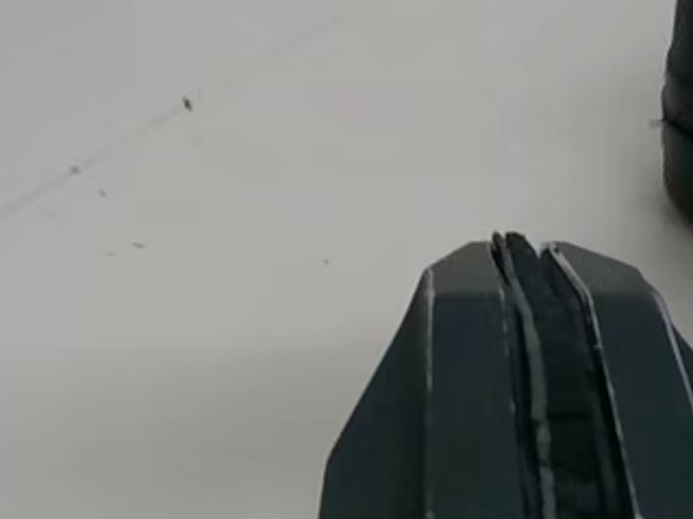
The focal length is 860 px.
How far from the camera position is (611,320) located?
0.220 ft

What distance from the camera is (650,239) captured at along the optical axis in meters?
0.19

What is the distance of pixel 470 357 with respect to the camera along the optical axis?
0.07 m

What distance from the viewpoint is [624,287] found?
0.234ft

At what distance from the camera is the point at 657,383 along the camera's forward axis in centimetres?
6.2

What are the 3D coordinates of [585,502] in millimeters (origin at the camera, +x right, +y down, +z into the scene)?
(16, 17, 56)

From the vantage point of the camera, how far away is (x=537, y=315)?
69 mm

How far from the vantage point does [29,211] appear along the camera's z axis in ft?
0.92

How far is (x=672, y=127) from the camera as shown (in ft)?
0.62

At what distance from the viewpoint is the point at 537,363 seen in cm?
6.5
